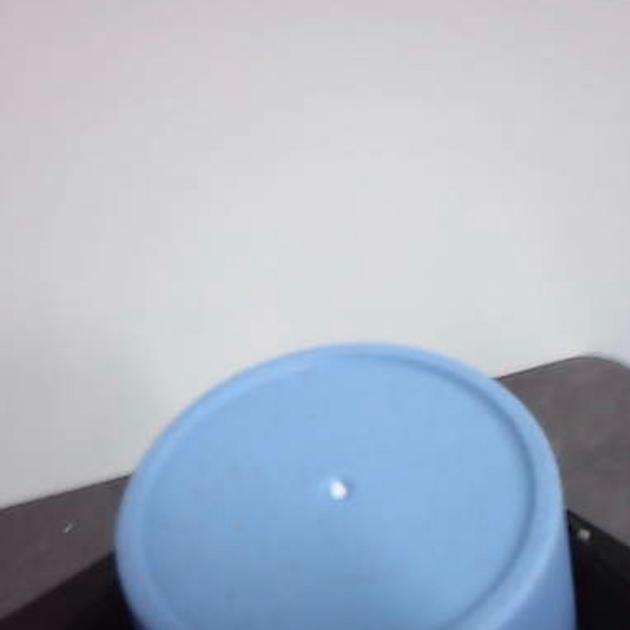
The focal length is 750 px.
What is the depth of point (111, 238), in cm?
65.2
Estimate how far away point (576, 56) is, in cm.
82.1
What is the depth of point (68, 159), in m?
0.604
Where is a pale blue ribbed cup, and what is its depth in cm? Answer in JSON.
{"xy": [343, 553], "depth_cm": 8.7}
